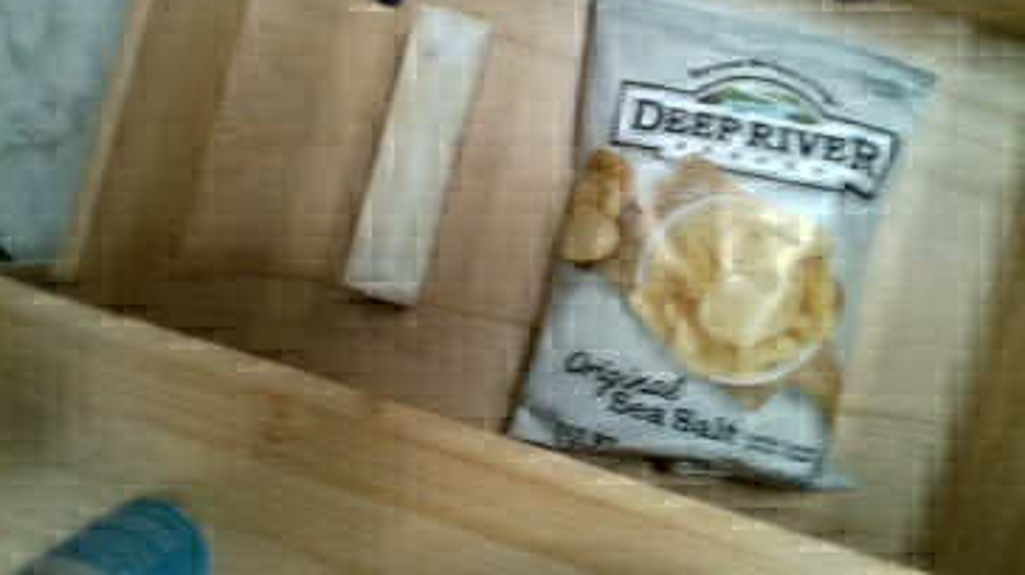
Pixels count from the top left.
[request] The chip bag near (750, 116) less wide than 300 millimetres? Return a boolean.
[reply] true
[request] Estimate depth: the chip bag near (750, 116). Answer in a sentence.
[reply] The chip bag near (750, 116) appears at a camera distance of 33.3 centimetres.
